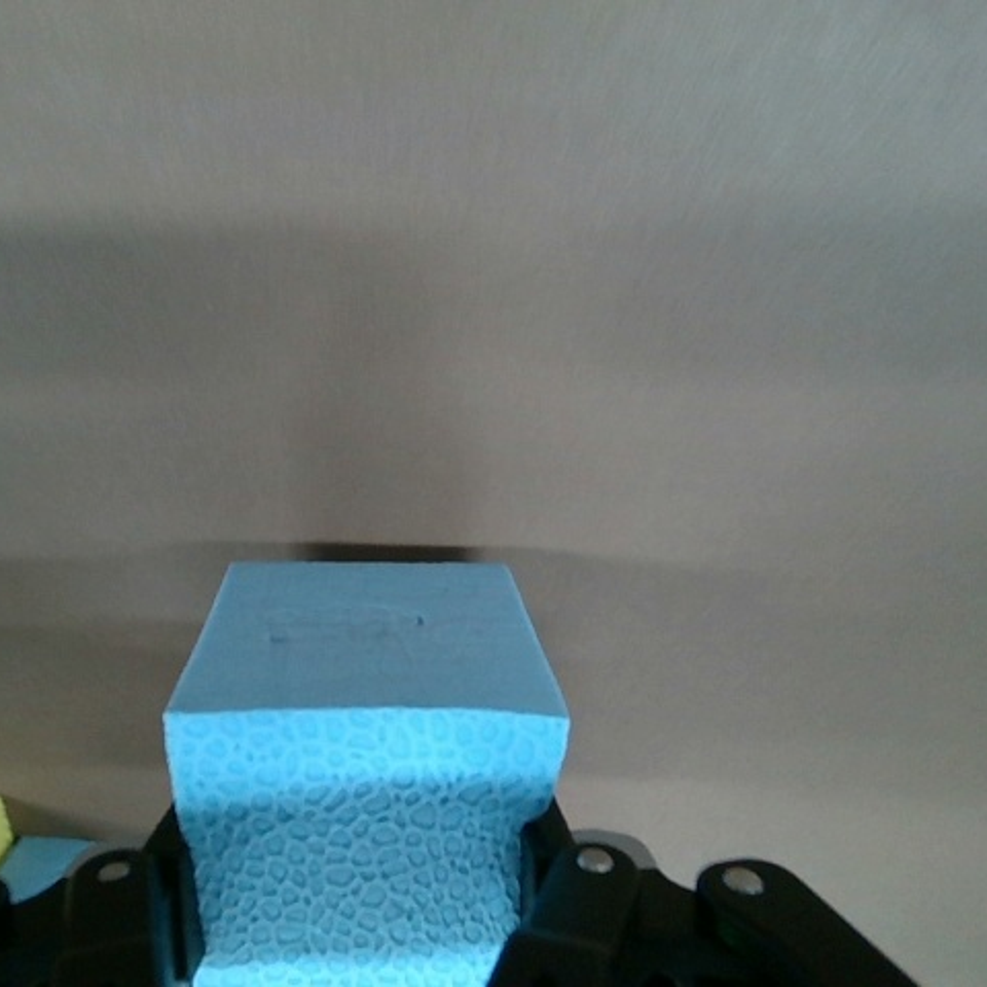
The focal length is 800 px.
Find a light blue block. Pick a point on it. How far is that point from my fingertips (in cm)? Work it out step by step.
Where the fingertips would meet: at (370, 786), depth ≈ 16.4 cm
Light blue block: at (369, 718), depth ≈ 11.6 cm
Ahead = object depth - fingertip depth = 11.6 - 16.4 = -4.8 cm
Right of the fingertips ≈ 0.3 cm
Down from the fingertips ≈ -2.7 cm
Distance = sqrt(ahead^2 + right^2 + down^2) = sqrt((-4.8)^2 + 0.3^2 + (-2.7)^2) = 5.5 cm
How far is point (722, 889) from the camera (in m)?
0.105
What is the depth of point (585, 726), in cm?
20.3
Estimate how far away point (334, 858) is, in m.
0.121
